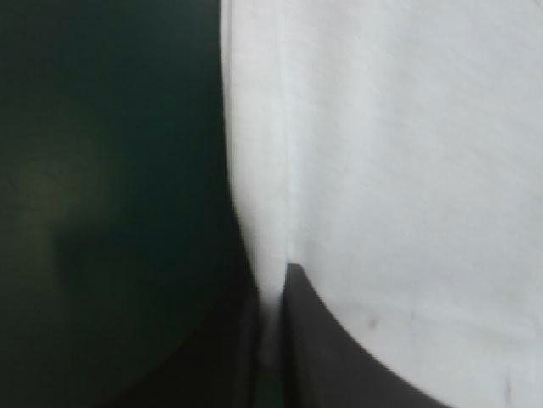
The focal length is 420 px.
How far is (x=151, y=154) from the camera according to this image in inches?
4.40

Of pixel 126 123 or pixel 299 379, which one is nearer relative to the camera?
pixel 299 379

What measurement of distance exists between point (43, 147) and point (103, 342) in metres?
0.058

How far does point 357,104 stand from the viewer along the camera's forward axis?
12.1 centimetres

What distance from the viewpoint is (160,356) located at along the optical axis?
0.125 meters

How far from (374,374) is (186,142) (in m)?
0.072

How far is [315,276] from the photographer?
0.411 feet

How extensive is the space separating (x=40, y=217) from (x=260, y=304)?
6.3 cm

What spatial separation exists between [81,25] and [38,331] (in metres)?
0.084

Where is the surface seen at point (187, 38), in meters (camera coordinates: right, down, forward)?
(-0.020, -0.037, 0.107)

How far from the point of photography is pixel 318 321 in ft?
0.280

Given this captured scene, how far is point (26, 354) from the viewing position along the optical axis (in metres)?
0.121

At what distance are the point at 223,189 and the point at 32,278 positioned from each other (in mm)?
58

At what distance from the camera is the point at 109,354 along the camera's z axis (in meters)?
0.123

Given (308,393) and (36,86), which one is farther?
(36,86)

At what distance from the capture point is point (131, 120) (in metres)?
0.109

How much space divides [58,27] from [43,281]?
0.067 m

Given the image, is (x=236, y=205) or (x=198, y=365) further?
(x=236, y=205)

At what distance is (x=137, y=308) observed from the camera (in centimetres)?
12.1

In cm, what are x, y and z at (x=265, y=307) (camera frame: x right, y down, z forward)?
(-0.1, 3.1, 10.5)

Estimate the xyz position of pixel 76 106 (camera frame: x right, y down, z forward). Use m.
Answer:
(-0.049, -0.019, 0.107)
